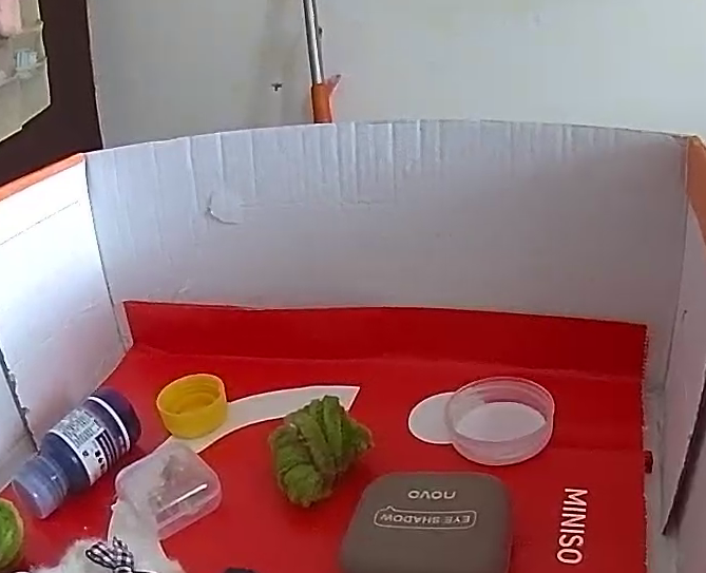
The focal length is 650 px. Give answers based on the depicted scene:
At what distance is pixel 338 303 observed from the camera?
254mm

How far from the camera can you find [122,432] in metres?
0.233

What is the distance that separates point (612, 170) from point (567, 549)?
12.1cm

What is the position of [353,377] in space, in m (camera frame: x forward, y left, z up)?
(0.249, 0.000, -0.034)

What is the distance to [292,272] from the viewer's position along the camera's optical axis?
0.257 metres

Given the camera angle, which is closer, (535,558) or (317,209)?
(535,558)

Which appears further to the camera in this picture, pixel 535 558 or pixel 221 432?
pixel 221 432

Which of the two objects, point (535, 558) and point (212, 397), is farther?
point (212, 397)

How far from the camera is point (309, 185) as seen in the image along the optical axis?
0.243 m

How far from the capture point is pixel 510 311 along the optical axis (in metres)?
0.230

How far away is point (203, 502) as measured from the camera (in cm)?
19.8

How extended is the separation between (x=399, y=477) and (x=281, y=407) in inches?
2.86

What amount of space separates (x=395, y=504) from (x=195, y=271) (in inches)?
5.64

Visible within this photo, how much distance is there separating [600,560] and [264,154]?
0.598 ft

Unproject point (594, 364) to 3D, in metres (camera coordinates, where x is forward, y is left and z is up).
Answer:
(0.224, -0.087, -0.027)

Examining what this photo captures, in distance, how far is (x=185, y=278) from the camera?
0.275m

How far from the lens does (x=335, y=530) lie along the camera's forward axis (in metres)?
0.185

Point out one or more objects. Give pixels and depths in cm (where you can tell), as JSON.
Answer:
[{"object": "clear lid", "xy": [500, 419]}, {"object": "brown eyeshadow case", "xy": [426, 538], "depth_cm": 16.0}, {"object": "open cardboard box", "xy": [382, 201], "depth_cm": 23.6}]
